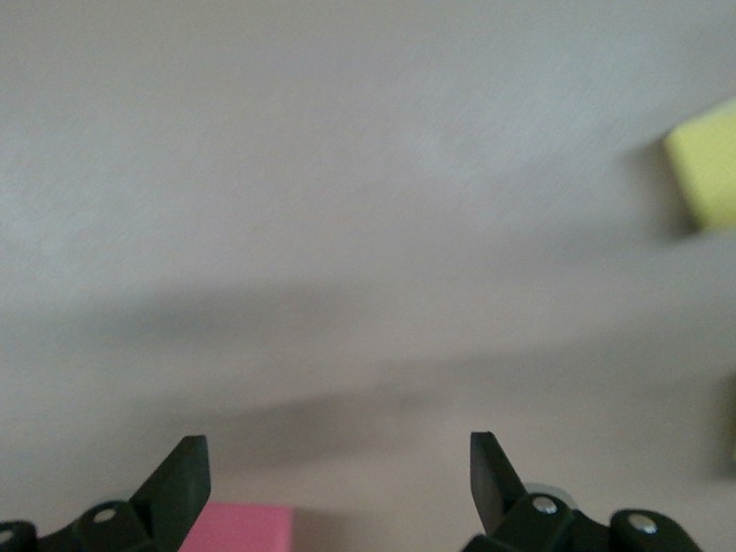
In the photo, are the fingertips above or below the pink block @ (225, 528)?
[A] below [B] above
B
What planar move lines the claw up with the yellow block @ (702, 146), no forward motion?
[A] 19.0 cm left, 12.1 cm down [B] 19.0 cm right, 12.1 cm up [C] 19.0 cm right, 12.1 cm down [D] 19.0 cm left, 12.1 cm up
B
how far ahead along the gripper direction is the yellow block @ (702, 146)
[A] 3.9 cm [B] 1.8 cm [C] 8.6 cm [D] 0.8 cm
C
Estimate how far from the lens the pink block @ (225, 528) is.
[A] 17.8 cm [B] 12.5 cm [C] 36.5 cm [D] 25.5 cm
D
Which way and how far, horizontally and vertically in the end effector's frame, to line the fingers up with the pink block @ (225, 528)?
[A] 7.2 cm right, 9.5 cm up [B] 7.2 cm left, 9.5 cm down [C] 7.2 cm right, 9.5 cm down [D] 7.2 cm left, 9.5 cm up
B
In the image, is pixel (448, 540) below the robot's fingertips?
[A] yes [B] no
A
